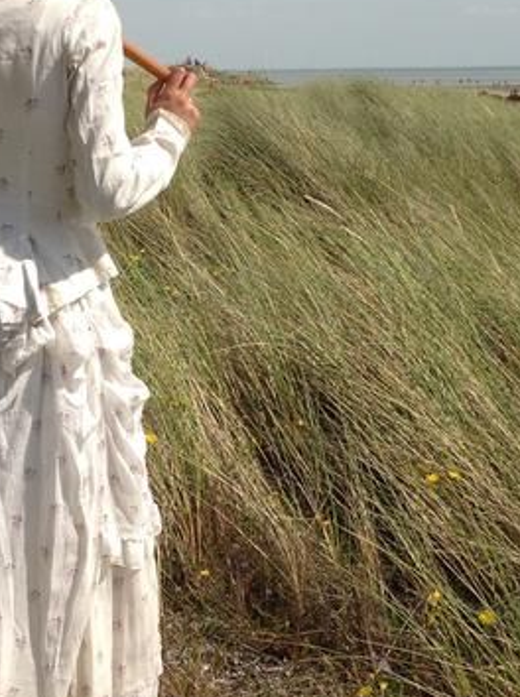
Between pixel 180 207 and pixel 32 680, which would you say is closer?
pixel 32 680

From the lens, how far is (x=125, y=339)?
6.98 feet

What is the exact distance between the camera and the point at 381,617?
297 centimetres

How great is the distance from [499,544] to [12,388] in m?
1.42

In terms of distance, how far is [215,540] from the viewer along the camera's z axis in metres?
3.30

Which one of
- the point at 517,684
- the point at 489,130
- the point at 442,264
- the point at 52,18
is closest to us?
the point at 52,18

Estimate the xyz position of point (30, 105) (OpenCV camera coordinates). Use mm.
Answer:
(-371, -394, 1915)

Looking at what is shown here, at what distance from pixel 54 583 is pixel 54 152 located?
2.35 ft

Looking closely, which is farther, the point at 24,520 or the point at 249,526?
the point at 249,526

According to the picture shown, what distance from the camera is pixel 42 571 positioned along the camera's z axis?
1991mm

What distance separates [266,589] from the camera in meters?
3.20

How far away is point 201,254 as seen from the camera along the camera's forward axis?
16.8 ft

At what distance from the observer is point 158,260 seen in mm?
4939

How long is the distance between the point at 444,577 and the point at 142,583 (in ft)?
3.27

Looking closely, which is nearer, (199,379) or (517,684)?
(517,684)

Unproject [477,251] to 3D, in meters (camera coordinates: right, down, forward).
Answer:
(0.83, -0.37, 4.63)

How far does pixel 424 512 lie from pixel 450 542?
0.09m

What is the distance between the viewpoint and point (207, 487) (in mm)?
3315

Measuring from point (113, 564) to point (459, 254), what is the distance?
2638 mm

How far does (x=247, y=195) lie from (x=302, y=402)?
3441 millimetres

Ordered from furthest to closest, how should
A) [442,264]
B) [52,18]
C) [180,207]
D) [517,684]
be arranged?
[180,207] > [442,264] > [517,684] > [52,18]

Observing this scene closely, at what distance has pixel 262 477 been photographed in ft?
11.0

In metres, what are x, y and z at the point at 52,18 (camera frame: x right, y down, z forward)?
(-0.33, -0.52, 1.88)
